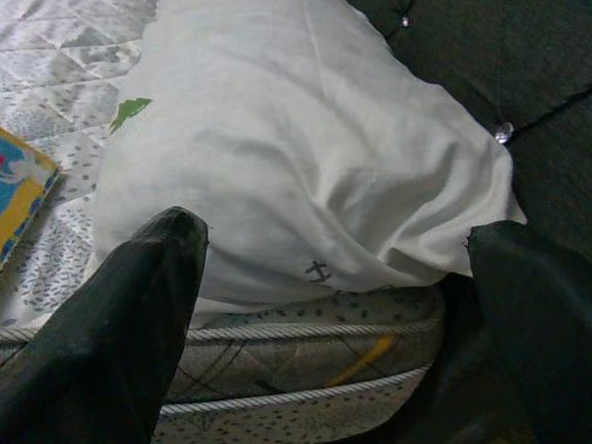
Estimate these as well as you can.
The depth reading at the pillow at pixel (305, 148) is 0.288 m.
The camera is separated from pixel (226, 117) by 0.301 m.
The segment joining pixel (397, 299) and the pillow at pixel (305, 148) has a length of 0.183 m.
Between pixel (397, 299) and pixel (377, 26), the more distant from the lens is pixel (377, 26).
